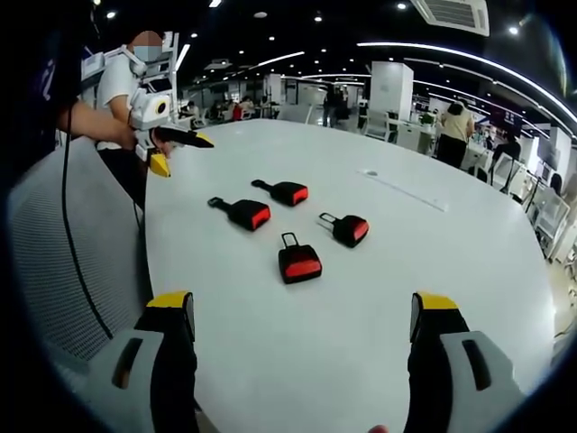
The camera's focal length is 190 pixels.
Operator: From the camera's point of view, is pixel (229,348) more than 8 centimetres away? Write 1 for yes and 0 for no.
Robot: 1
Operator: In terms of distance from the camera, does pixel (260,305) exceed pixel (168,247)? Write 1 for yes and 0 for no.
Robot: 0
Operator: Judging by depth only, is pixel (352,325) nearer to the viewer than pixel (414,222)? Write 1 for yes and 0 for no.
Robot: 1
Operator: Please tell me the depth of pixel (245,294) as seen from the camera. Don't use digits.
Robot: twenty-two centimetres
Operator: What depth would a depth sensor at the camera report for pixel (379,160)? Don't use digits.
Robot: seventy-one centimetres
